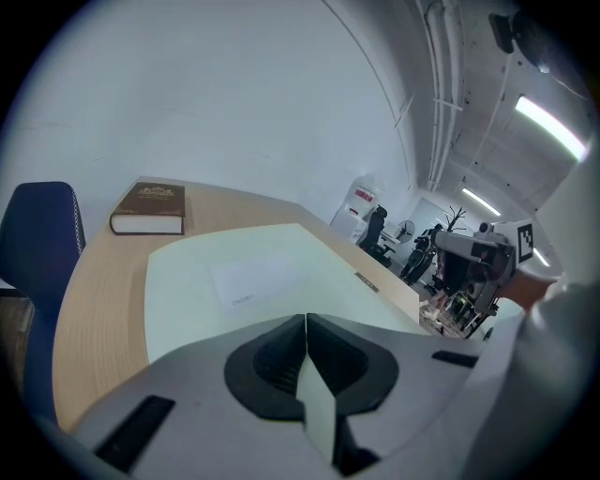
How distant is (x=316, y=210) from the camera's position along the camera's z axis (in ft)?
4.30

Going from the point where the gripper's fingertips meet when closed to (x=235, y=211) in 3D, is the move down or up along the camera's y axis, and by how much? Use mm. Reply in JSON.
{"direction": "up", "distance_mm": 166}

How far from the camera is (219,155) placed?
58.0 centimetres

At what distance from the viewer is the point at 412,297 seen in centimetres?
50.2

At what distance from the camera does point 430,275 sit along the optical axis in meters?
3.52

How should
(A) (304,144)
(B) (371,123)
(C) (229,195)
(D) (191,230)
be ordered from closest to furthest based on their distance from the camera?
(D) (191,230), (C) (229,195), (A) (304,144), (B) (371,123)

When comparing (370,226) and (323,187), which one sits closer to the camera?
(323,187)

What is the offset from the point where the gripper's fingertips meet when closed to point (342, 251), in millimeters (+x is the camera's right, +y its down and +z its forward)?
(170, -10, 491)

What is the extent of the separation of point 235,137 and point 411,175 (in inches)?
144.33

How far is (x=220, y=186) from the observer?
0.67 metres

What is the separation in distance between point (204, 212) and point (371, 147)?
64.31 inches

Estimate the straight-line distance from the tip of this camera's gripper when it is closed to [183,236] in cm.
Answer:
31.9

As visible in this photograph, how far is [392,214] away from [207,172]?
12.559 ft

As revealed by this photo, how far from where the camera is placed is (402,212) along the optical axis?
3828mm

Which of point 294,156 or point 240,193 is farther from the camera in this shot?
point 294,156

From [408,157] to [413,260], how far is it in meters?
2.38

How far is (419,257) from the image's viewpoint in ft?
9.39

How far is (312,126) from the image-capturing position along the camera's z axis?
0.77 meters

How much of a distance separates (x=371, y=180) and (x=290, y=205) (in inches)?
37.99

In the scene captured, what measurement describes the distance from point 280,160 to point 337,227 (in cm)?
97.6

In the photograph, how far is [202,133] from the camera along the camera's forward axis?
0.47 m

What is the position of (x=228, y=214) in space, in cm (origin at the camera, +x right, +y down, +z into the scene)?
(-25.1, -9.4, 44.7)

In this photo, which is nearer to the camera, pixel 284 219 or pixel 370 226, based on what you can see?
pixel 284 219

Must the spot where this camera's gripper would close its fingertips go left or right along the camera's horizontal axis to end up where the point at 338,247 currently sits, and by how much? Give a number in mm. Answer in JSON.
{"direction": "right", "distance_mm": 159}

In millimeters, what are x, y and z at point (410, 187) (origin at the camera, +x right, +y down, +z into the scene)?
(2873, -1432, 3088)

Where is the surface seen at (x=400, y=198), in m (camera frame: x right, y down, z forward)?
(2.427, -1.070, 2.983)

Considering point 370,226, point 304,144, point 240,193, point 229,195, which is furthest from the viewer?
point 370,226
